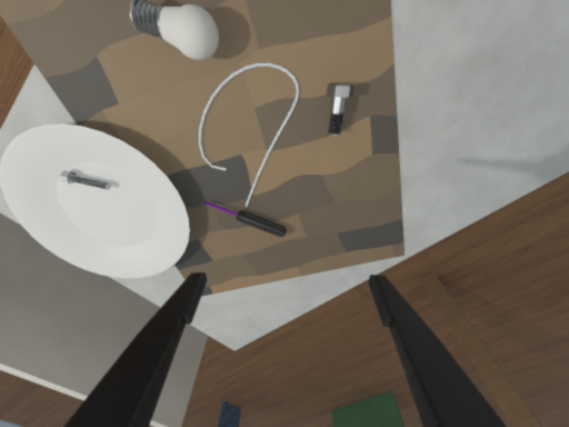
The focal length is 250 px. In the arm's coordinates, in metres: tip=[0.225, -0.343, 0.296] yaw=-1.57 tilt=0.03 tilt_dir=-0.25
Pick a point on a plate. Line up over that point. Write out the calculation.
Plate: at (90, 216)
Where the gripper would land: (287, 149)
Offset right in the picture ≈ -0.288 m
Offset up in the picture ≈ -0.099 m
Picture right, in the arm's axes = (cos(yaw), sin(yaw)) = (cos(-1.57), sin(-1.57)) = (0.001, -1.000)
Picture up, in the arm's axes = (-sin(yaw), cos(yaw)) = (1.000, 0.001)
Move = offset right · picture right + offset up · picture up = -0.288 · (0.001, -1.000) + (-0.099) · (1.000, 0.001) = (-0.099, 0.288) m
New position = tip + move = (0.225, -0.343) + (-0.099, 0.288) = (0.126, -0.055) m
Distance to move = √((-0.099)² + 0.288²) = 0.305 m
Lined up before moving (within 0.02 m)? 0.305 ≥ 0.02, so no
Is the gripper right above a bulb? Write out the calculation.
Bulb: at (178, 27)
Where the gripper would land: (287, 149)
Offset right in the picture ≈ -0.096 m
Offset up in the picture ≈ 0.119 m
Picture right, in the arm's axes = (cos(yaw), sin(yaw)) = (cos(-1.57), sin(-1.57)) = (0.001, -1.000)
Picture up, in the arm's axes = (-sin(yaw), cos(yaw)) = (1.000, 0.001)
Move = offset right · picture right + offset up · picture up = -0.096 · (0.001, -1.000) + 0.119 · (1.000, 0.001) = (0.119, 0.096) m
New position = tip + move = (0.225, -0.343) + (0.119, 0.096) = (0.344, -0.247) m
Distance to move = √(0.119² + 0.096²) = 0.153 m
Lined up (within 0.02 m)? 0.153 ≥ 0.02, so no
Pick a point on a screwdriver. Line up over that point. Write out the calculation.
Screwdriver: at (256, 221)
Where the gripper would land: (287, 149)
Offset right in the picture ≈ -0.043 m
Offset up in the picture ≈ -0.099 m
Picture right, in the arm's axes = (cos(yaw), sin(yaw)) = (cos(-1.57), sin(-1.57)) = (0.001, -1.000)
Picture up, in the arm's axes = (-sin(yaw), cos(yaw)) = (1.000, 0.001)
Move = offset right · picture right + offset up · picture up = -0.043 · (0.001, -1.000) + (-0.099) · (1.000, 0.001) = (-0.099, 0.043) m
New position = tip + move = (0.225, -0.343) + (-0.099, 0.043) = (0.126, -0.300) m
Distance to move = √((-0.099)² + 0.043²) = 0.108 m
Lined up before moving (within 0.02 m)? 0.108 ≥ 0.02, so no
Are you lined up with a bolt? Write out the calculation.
Bolt: at (338, 105)
Where the gripper would land: (287, 149)
Offset right in the picture ≈ 0.055 m
Offset up in the picture ≈ 0.054 m
Picture right, in the arm's axes = (cos(yaw), sin(yaw)) = (cos(-1.57), sin(-1.57)) = (0.001, -1.000)
Picture up, in the arm's axes = (-sin(yaw), cos(yaw)) = (1.000, 0.001)
Move = offset right · picture right + offset up · picture up = 0.055 · (0.001, -1.000) + 0.054 · (1.000, 0.001) = (0.054, -0.055) m
New position = tip + move = (0.225, -0.343) + (0.054, -0.055) = (0.279, -0.398) m
Distance to move = √(0.054² + (-0.055)²) = 0.077 m
Lined up (within 0.02 m)? 0.077 ≥ 0.02, so no
